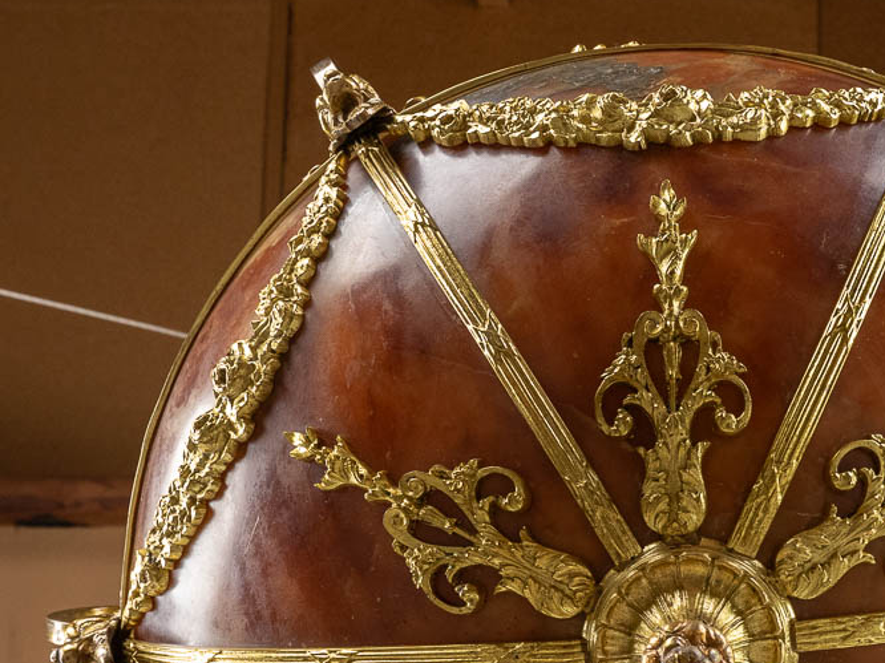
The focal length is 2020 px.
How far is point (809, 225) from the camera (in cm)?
110.0
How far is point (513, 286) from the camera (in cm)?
109.4
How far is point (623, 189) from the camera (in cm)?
110.7
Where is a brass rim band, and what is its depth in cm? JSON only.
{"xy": [572, 647], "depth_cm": 107.2}
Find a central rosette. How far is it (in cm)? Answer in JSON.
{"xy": [688, 646], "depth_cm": 105.3}
